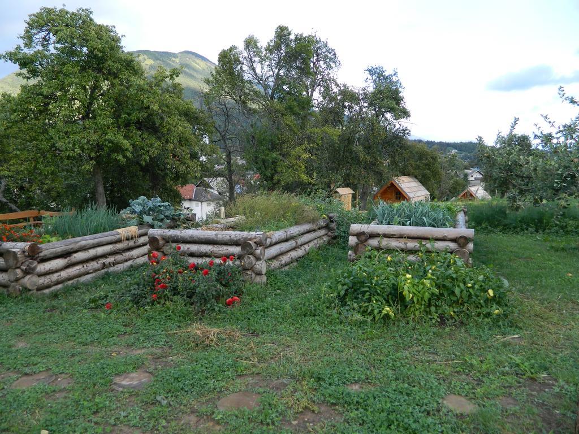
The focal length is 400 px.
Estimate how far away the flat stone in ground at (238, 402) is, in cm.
307.0
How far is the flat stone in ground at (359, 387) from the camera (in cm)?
326.4
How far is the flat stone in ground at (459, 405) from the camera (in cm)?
298.0
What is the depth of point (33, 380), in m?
3.46
